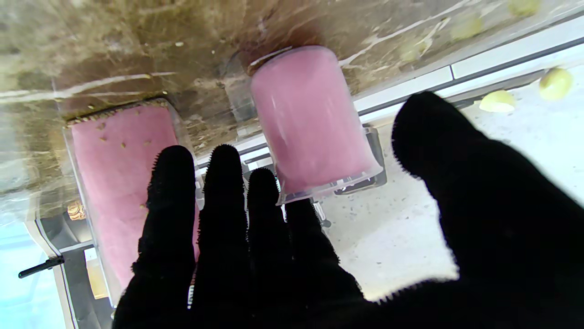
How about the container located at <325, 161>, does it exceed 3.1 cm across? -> yep
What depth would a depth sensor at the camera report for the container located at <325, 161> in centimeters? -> 12.7 cm
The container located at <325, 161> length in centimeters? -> 7.6 cm
